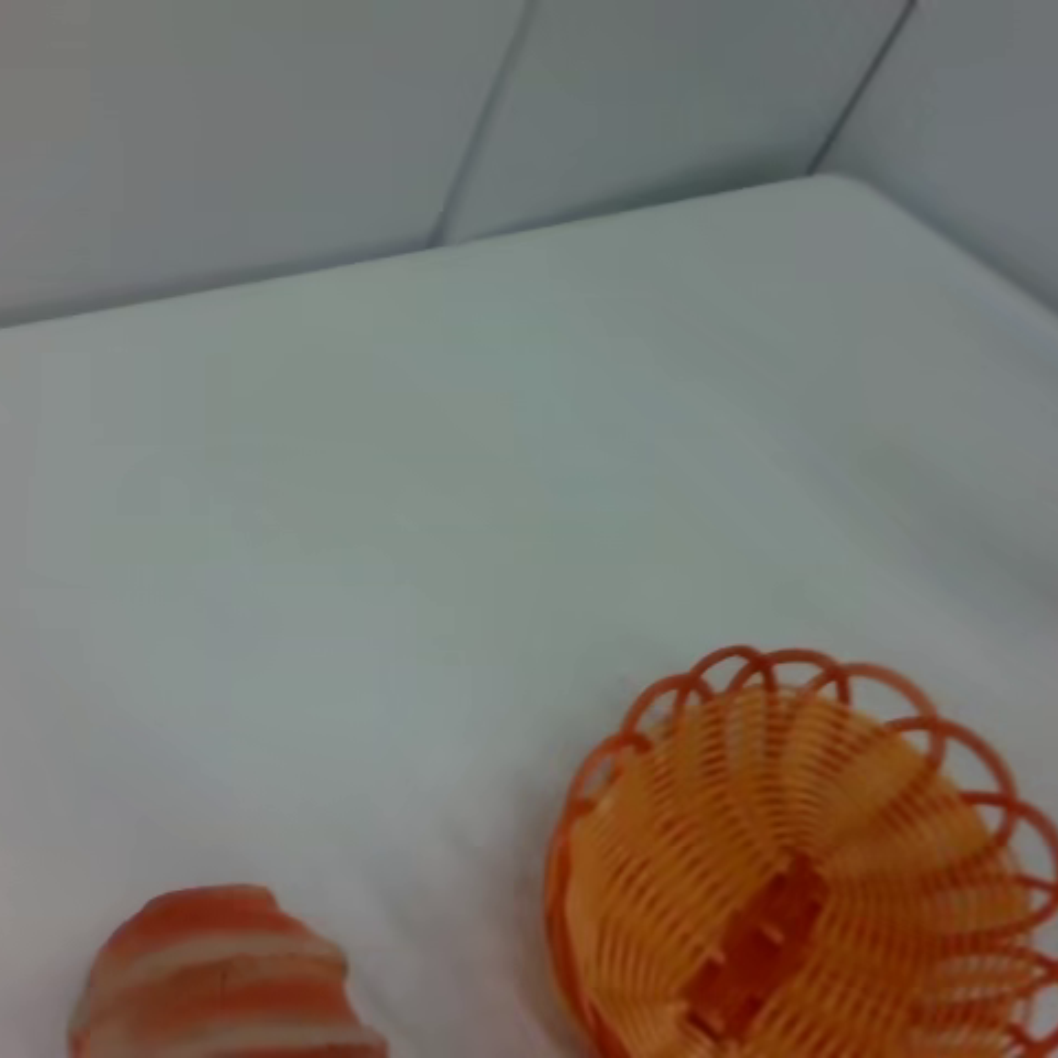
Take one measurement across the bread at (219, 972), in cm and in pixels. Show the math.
Actual span ≈ 5.3 cm
Opposite edges: (91, 972), (344, 972)
Apparent span = 344 − 91 = 253 px
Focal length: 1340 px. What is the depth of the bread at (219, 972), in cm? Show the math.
Distance = focal length × actual span / apparent span = 1340 × 5.3 / 253 = 28.1 cm
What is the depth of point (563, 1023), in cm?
33.6
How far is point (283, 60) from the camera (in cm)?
47.3
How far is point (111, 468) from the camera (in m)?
0.429
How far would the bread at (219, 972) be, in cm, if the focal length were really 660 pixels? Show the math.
Distance = focal length × actual span / apparent span = 660 × 5.3 / 253 = 13.8 cm
